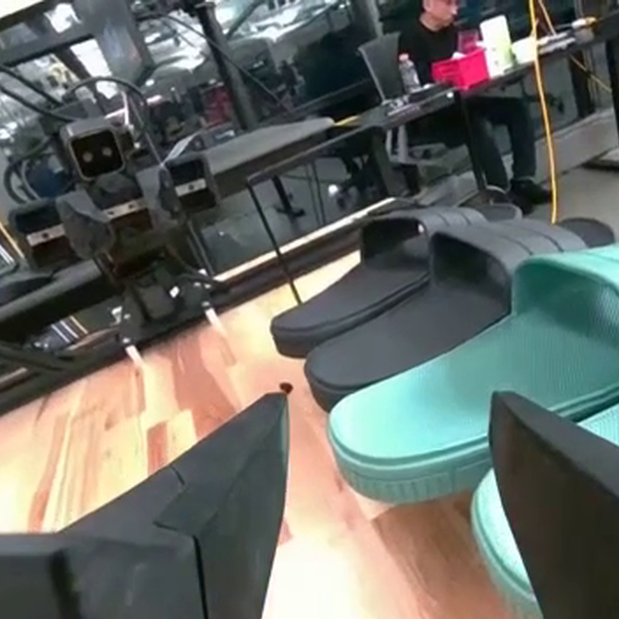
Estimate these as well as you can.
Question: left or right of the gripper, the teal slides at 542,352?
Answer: right

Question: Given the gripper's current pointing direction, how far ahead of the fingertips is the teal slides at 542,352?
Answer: 16.1 centimeters

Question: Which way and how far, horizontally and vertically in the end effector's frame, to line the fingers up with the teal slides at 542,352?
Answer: 8.7 centimeters to the right and 5.9 centimeters down

